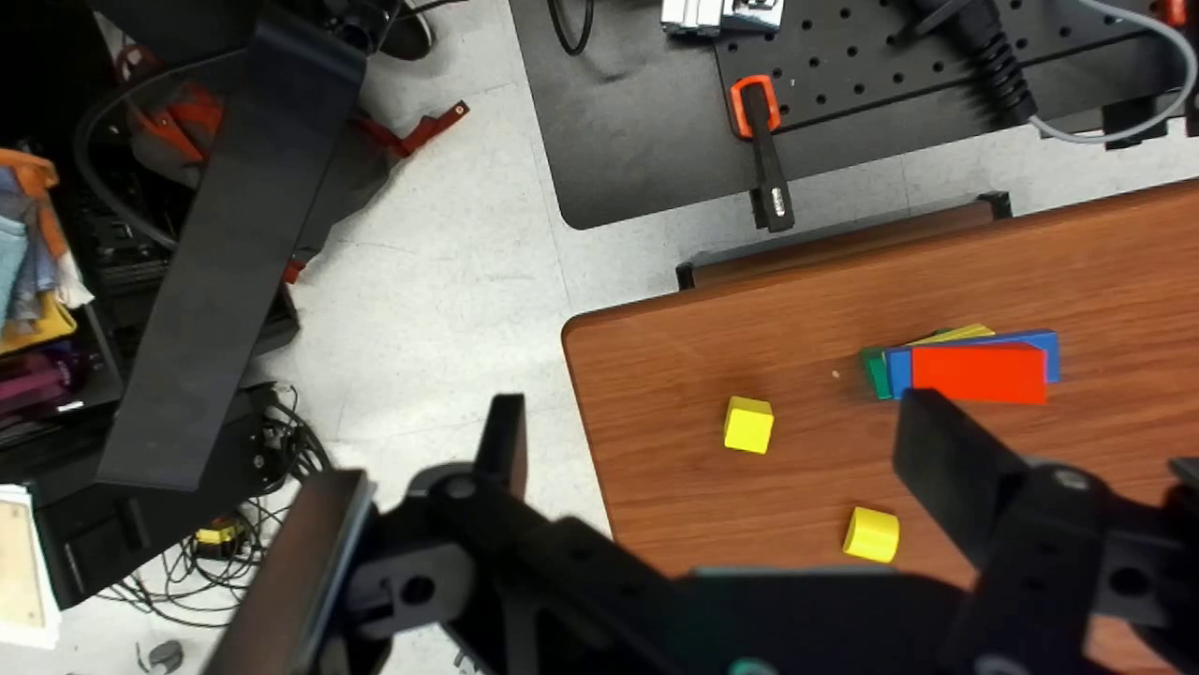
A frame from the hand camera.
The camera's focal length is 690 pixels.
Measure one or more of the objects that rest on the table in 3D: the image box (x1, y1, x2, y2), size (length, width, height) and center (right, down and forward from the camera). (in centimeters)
1. yellow cube: [724, 396, 774, 454], [3.4, 3.1, 2.9], [10.9, 6.1, 50.5] cm

